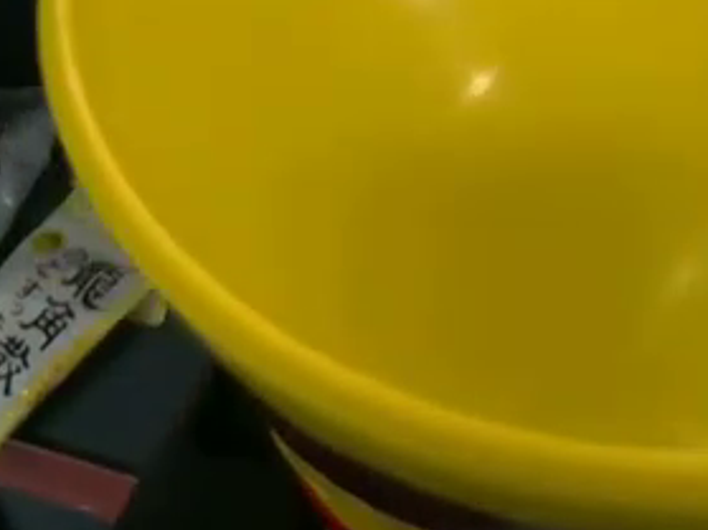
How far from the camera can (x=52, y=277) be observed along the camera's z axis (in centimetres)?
59.8

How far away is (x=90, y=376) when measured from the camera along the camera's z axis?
0.57 metres

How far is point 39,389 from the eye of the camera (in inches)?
21.42

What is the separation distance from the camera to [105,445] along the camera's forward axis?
0.53 m

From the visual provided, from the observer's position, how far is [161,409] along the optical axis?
54.0cm

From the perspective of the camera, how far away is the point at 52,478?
549 mm

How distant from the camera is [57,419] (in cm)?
55.4

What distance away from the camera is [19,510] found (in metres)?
1.01
